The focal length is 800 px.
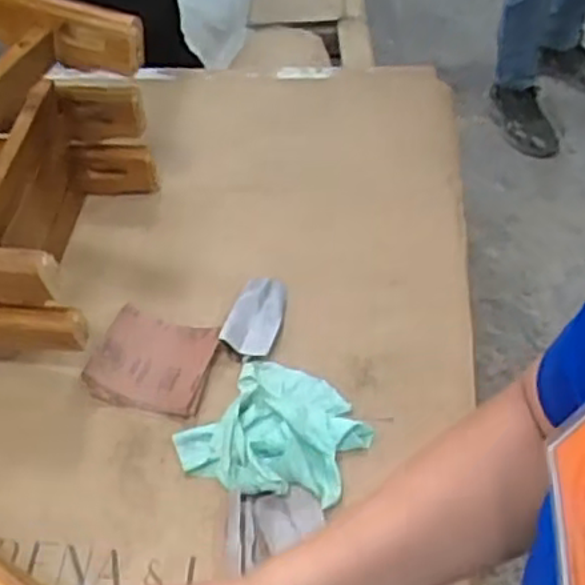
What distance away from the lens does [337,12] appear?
2.073 m

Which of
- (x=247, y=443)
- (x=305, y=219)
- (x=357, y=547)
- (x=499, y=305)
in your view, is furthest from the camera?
(x=499, y=305)

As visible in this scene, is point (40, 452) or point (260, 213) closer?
point (40, 452)

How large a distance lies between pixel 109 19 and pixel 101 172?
10.04 inches

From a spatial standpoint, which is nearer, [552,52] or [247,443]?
[247,443]

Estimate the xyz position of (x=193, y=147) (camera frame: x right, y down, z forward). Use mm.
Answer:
(-147, -215, 1185)

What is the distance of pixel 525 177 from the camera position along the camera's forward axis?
1925 mm

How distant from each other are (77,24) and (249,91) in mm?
365

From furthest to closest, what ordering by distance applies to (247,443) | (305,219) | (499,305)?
(499,305) → (305,219) → (247,443)

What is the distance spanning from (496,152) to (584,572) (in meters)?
1.711

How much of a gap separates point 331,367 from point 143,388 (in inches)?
8.58

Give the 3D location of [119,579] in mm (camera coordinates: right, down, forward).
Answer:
(-172, 285, 778)

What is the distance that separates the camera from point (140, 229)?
1095 mm

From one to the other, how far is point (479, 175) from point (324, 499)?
1219 millimetres

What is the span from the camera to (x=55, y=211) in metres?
1.076

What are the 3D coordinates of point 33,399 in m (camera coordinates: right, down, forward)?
(-0.300, 0.124, 0.911)

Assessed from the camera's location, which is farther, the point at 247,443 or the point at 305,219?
the point at 305,219

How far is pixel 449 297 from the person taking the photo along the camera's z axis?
3.214 feet

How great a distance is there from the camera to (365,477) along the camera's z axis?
0.834m

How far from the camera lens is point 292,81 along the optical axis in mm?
1192

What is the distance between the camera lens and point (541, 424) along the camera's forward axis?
0.456 m

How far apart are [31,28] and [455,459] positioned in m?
0.711

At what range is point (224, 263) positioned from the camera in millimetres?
1016
